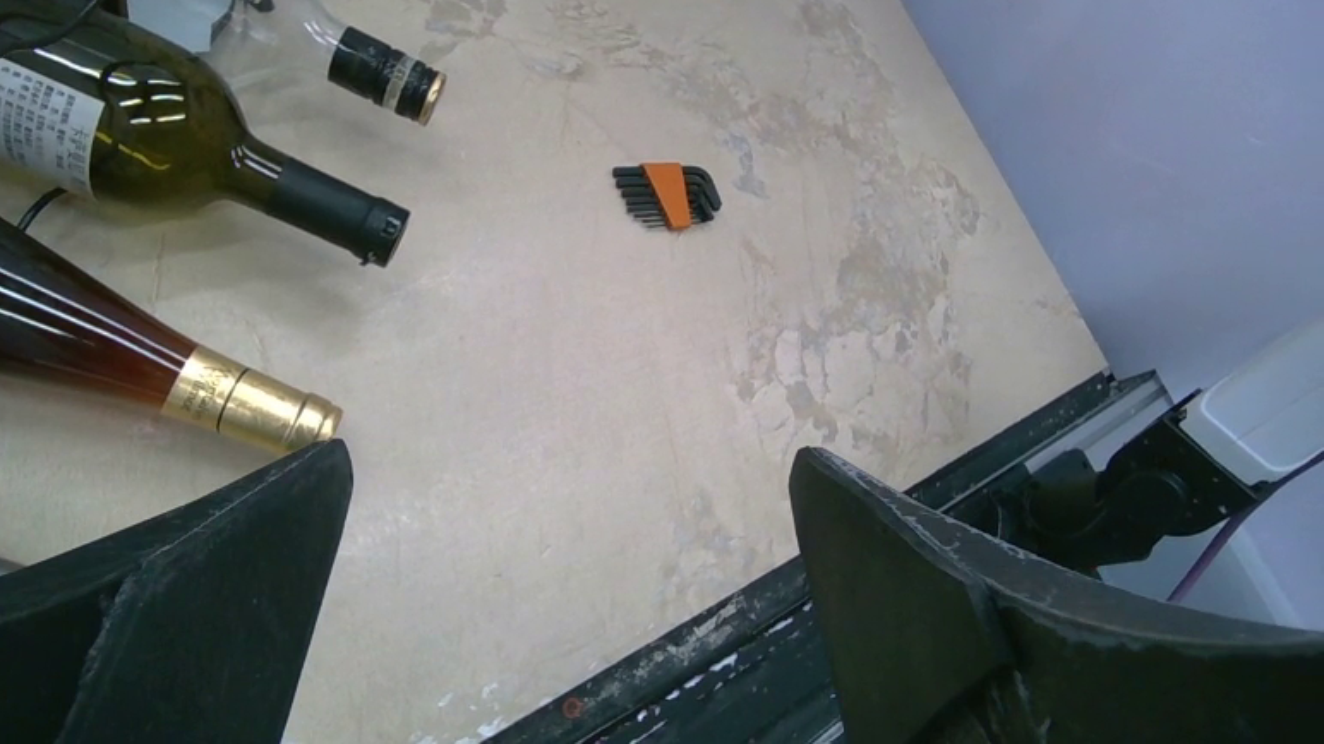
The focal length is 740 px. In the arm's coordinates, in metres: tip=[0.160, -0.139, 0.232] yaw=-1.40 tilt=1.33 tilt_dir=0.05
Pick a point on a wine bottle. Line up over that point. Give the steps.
Wine bottle: pixel (103, 110)
Going straight down, the gripper lands at: (362, 592)
Offset right in the image ≈ -0.135 m
Offset up in the image ≈ 0.157 m
Image right, in the arm's axes = (cos(yaw), sin(yaw)) = (cos(-1.40), sin(-1.40)) = (0.170, -0.985)
Image up, in the arm's axes = (-sin(yaw), cos(yaw)) = (0.985, 0.170)
Move = offset right · image right + offset up · image up = -0.135 · (0.170, -0.985) + 0.157 · (0.985, 0.170) = (0.132, 0.160) m
Target = tip + move = (0.160, -0.139) + (0.132, 0.160) = (0.292, 0.021) m
Distance to move = √(0.132² + 0.160²) = 0.207 m
Already lined up (within 0.02 m)? 0.207 ≥ 0.02, so no
